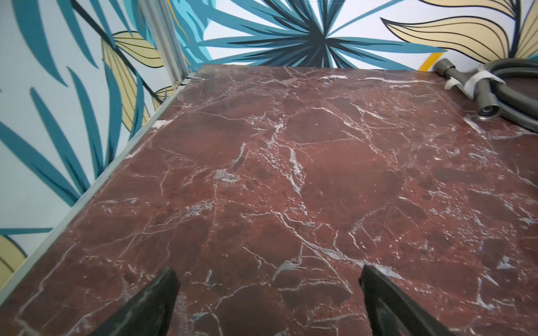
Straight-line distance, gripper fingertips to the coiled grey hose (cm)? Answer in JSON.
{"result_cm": 36.8}
